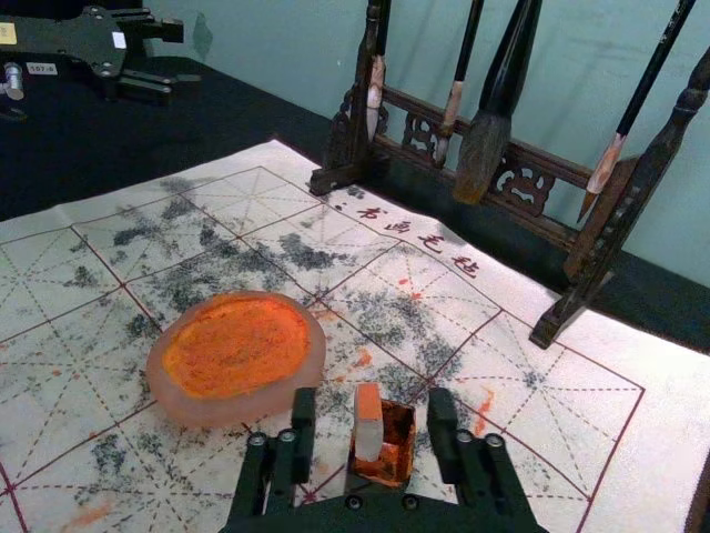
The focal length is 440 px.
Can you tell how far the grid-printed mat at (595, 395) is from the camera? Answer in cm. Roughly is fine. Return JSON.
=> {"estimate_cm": 27}
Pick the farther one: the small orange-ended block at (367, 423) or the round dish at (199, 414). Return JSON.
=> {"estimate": "round dish"}
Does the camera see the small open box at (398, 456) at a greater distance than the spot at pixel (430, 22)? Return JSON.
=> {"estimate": false}
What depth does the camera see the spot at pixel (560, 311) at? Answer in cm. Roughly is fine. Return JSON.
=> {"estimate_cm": 29}
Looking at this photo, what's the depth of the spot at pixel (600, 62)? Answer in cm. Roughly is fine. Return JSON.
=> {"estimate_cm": 37}
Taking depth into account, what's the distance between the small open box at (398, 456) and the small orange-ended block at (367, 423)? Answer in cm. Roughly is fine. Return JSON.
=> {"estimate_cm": 7}
